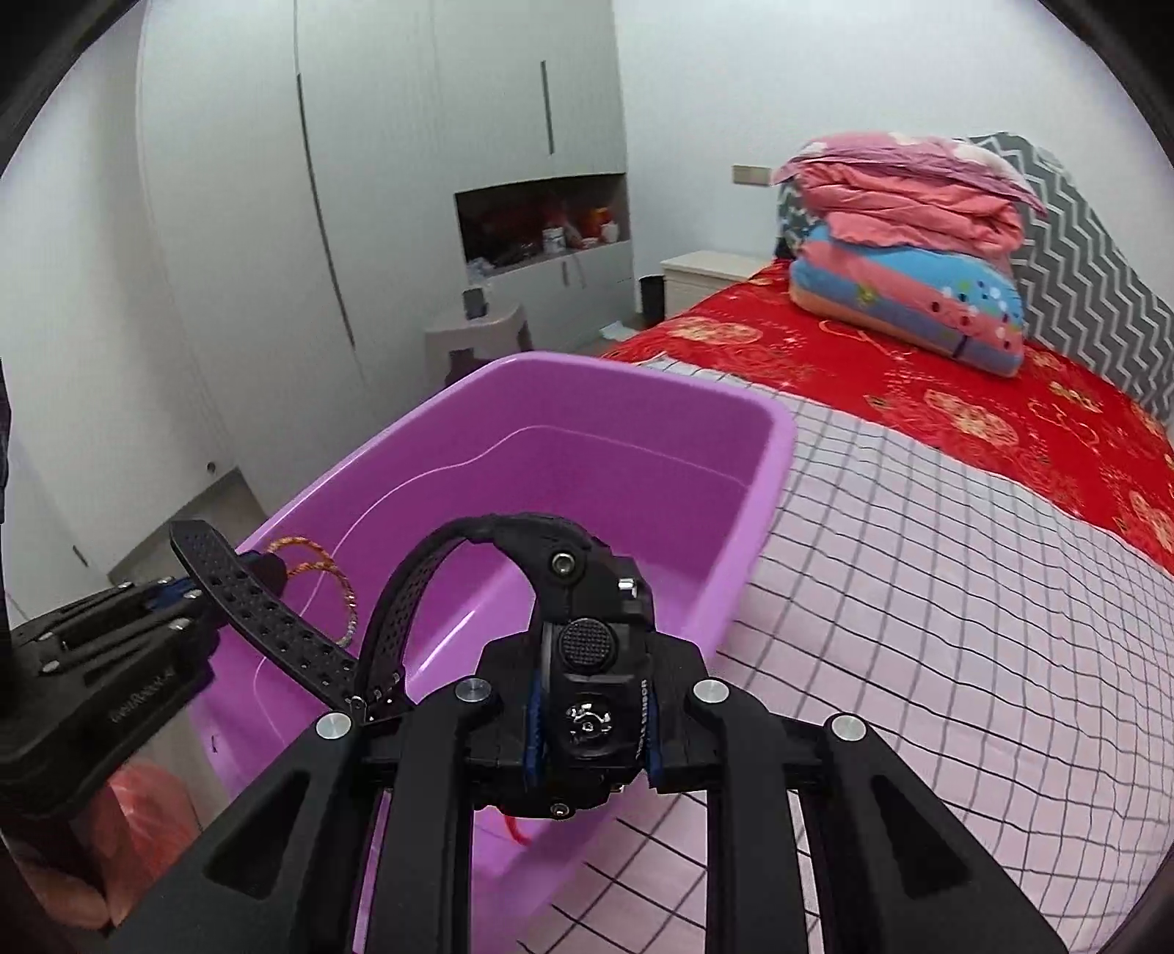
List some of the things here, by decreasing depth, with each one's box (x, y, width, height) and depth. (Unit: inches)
- black trash bin: [640, 275, 26, 52]; 78.1 in
- white nightstand: [662, 251, 110, 66]; 64.3 in
- gray plastic stool: [425, 302, 108, 91]; 49.5 in

